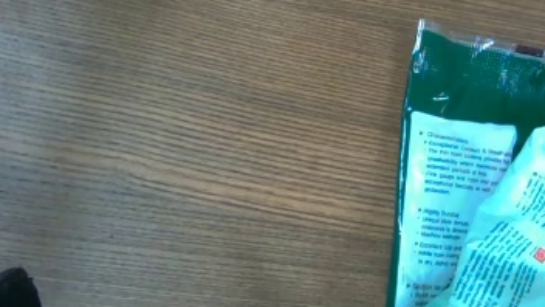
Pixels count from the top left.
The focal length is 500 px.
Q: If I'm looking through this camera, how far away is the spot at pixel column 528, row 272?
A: Its depth is about 19.8 centimeters.
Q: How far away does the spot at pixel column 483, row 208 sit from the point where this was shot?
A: Roughly 21.1 centimeters.
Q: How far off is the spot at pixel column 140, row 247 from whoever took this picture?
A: The camera is 22.9 centimeters from the spot at pixel column 140, row 247.
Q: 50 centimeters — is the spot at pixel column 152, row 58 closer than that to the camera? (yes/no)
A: Yes.
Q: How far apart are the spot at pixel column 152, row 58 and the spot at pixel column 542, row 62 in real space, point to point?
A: The distance is about 19.6 centimeters.
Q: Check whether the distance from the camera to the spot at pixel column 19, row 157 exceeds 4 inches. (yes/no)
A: Yes.
